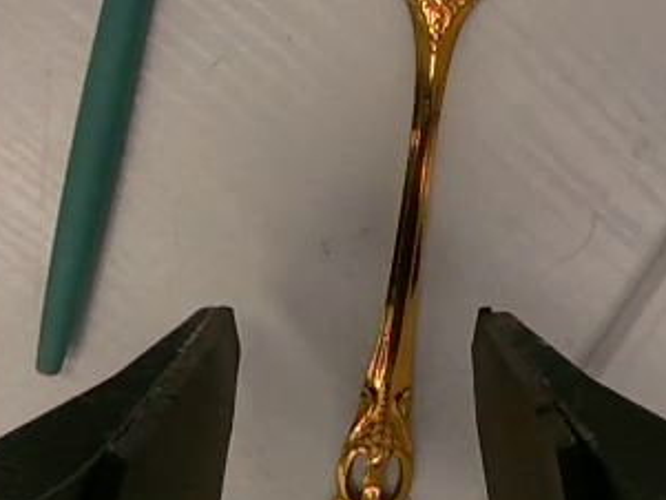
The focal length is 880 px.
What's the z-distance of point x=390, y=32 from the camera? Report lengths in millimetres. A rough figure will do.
151

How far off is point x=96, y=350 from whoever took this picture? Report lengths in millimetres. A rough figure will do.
171

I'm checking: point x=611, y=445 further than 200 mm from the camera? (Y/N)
N

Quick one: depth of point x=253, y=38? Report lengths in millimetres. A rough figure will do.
152

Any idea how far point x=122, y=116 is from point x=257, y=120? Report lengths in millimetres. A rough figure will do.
24

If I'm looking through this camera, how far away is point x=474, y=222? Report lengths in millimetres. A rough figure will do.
161

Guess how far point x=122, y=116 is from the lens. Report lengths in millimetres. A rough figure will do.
156

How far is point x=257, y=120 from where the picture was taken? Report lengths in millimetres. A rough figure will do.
157

